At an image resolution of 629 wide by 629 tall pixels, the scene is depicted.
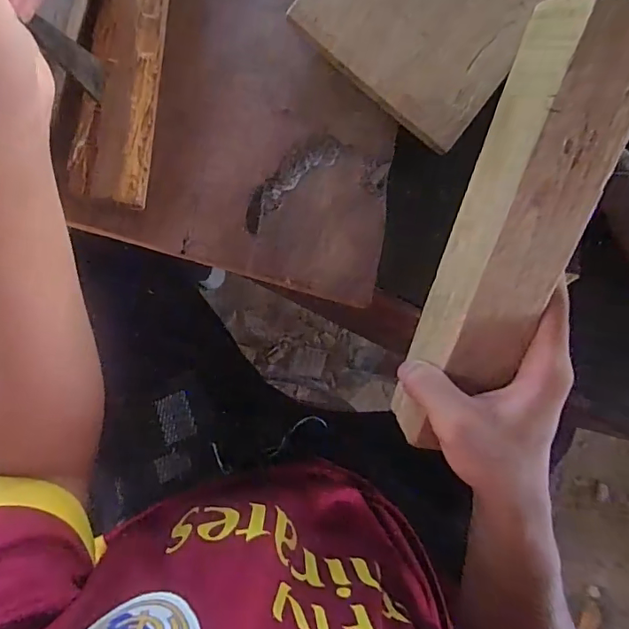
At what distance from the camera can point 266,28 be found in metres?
0.340

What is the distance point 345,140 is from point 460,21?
0.360ft

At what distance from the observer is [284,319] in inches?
41.02

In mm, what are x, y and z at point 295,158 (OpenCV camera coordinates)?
(-15, -107, 334)

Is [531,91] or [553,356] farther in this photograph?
[553,356]

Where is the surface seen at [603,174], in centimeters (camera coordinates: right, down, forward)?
(13.8, -6.8, 25.5)

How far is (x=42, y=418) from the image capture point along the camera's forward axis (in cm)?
27.5

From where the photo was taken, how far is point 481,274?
27.2cm

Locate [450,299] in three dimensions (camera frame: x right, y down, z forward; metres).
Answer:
(0.076, -0.009, 0.295)

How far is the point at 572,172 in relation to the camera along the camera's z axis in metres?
0.254

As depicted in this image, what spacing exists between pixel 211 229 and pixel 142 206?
4.7cm

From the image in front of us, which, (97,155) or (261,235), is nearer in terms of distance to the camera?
(97,155)

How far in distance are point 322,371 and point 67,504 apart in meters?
0.806

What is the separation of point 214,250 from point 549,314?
0.202m

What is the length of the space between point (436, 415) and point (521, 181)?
0.129m

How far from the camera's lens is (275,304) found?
103.4 cm

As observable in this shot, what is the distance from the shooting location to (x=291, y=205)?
330 mm

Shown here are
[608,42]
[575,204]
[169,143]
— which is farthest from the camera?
[169,143]

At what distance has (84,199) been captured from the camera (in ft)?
0.936

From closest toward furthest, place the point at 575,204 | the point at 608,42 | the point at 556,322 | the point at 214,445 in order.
the point at 608,42 < the point at 575,204 < the point at 556,322 < the point at 214,445

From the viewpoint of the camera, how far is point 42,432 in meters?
0.280

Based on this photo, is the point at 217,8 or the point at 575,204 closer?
the point at 575,204

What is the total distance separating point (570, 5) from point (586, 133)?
0.056m
